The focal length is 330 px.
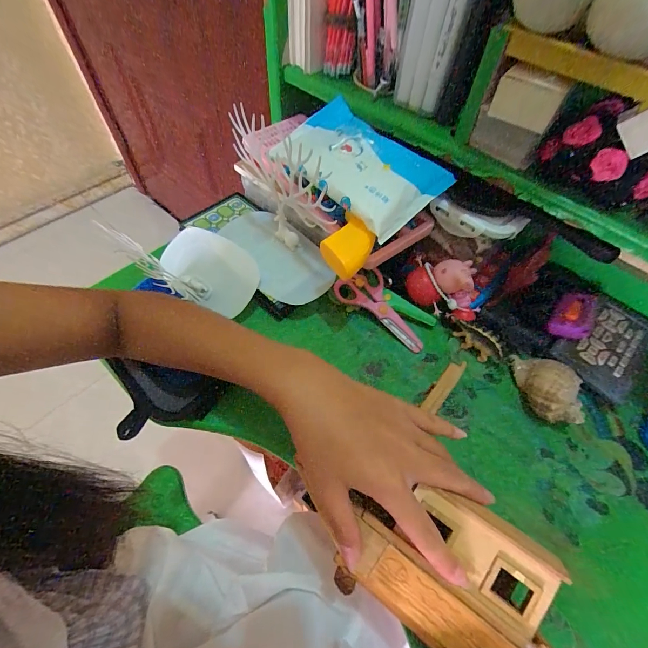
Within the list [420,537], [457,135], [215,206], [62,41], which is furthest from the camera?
[62,41]

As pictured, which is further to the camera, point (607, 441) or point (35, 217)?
point (35, 217)

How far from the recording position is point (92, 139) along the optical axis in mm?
1412

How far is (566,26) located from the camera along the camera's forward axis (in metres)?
0.247

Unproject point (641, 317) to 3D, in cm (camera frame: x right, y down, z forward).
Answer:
(38.1, -0.8, 40.1)

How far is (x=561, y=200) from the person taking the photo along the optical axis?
0.299 metres

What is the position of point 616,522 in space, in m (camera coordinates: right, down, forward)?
(0.261, 0.177, 0.298)

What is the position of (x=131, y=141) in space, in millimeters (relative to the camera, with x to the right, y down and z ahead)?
(-869, -823, 1508)

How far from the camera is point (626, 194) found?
28.2 centimetres

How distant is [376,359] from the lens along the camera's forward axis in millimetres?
373

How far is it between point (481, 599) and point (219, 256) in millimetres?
394

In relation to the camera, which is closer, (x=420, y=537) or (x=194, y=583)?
(x=420, y=537)

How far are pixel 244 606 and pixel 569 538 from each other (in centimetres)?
31.2

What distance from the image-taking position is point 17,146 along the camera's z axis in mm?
1259

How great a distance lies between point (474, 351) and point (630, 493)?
0.185 metres

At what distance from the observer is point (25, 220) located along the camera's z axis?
138.3cm

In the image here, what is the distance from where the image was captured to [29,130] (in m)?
1.253

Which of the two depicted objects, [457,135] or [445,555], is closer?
[445,555]

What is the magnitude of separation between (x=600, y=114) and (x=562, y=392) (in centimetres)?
23.8

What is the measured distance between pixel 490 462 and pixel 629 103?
31.5cm

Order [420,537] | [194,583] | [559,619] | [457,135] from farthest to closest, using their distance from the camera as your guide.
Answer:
[194,583]
[457,135]
[559,619]
[420,537]

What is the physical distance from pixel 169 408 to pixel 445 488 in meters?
0.249

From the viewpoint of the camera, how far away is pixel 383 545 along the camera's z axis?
0.722ft
